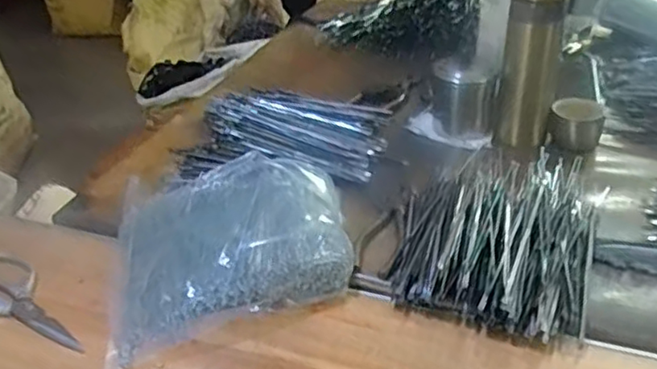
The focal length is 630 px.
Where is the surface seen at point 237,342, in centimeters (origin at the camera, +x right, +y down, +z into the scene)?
(-8.0, 13.9, 55.4)

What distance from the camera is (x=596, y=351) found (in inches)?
20.50

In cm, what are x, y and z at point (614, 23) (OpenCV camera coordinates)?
(50.5, -28.4, 111.7)

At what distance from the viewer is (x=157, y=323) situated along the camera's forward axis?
1.869 ft

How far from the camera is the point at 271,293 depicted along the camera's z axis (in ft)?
1.882

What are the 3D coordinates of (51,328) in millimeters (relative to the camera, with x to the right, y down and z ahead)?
(-256, 133, 581)

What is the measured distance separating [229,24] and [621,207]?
5.341 ft

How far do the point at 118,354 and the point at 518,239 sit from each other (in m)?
0.374

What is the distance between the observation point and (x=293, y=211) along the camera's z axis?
0.636 metres

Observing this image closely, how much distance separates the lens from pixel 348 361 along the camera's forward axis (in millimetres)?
531

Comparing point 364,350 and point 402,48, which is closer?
point 364,350

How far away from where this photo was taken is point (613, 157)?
2.562 ft

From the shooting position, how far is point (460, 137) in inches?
33.05

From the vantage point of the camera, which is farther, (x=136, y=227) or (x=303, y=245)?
(x=136, y=227)

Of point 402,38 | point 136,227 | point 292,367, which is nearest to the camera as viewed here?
point 292,367

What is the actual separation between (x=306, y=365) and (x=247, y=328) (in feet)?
0.229

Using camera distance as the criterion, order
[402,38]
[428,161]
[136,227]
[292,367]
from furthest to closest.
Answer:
1. [402,38]
2. [428,161]
3. [136,227]
4. [292,367]

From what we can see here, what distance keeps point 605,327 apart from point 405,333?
0.168 meters

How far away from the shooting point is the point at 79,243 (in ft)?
2.278

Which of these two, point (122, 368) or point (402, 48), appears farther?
point (402, 48)

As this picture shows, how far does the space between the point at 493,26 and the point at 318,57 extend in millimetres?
360

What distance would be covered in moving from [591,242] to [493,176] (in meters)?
0.122

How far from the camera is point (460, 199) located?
64.3cm
